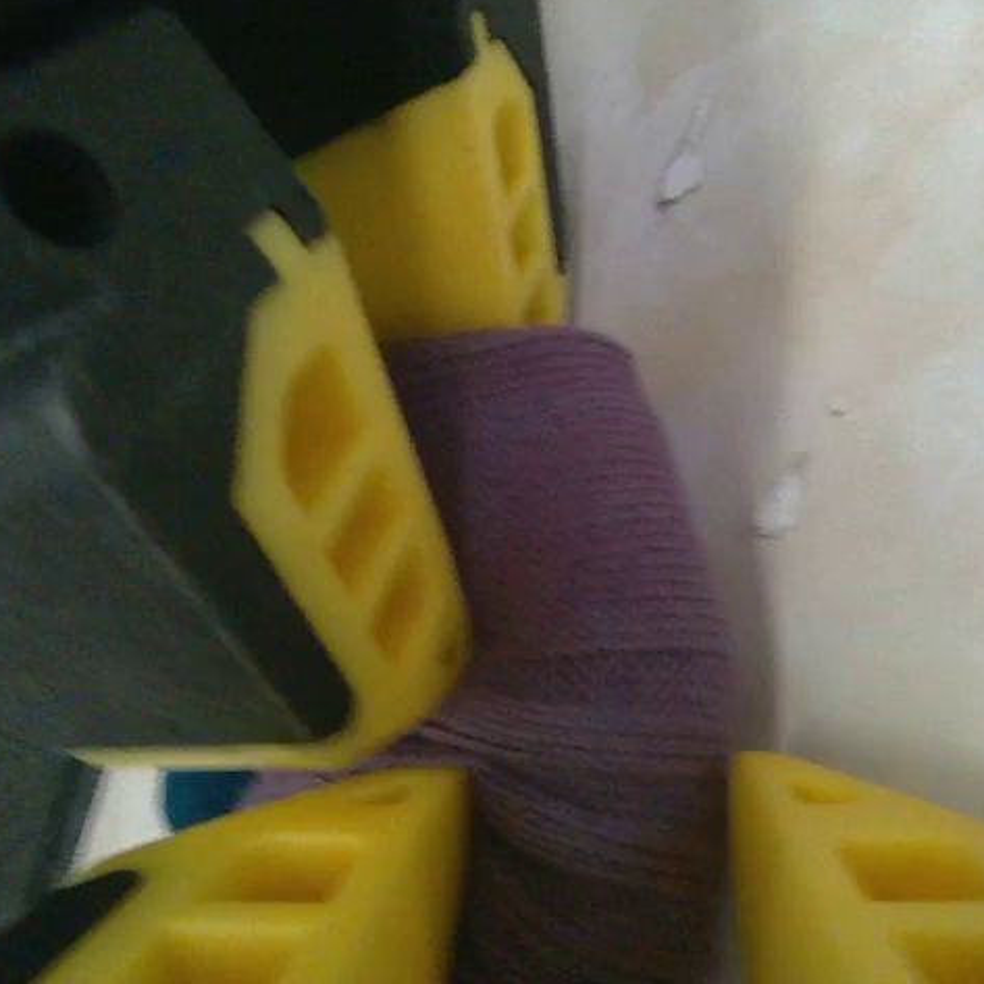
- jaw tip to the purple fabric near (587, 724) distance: 0.012 meters.
